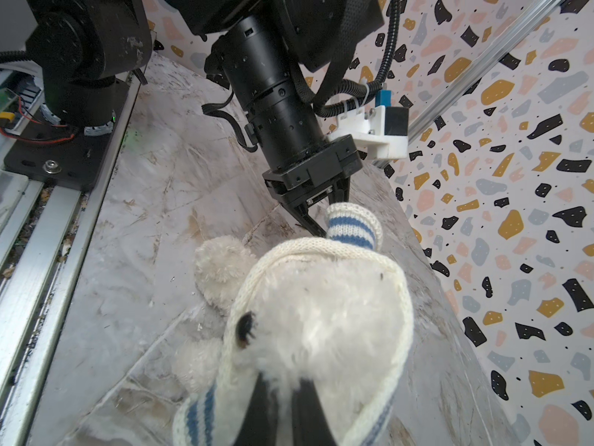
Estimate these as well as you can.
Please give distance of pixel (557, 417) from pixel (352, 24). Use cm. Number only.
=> 71.0
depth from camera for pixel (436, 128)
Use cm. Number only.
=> 77.5
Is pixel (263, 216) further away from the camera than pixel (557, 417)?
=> no
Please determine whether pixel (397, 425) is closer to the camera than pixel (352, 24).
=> no
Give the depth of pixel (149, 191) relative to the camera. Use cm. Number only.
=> 30.3
